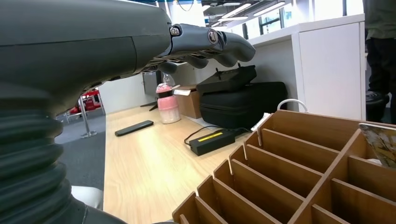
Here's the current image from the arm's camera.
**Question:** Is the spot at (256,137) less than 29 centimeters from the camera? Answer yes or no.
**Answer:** yes

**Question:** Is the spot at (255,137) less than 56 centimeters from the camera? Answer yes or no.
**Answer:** yes

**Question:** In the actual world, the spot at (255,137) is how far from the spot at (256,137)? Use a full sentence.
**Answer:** The segment joining the spot at (255,137) and the spot at (256,137) has a length of 0.1 centimeters.

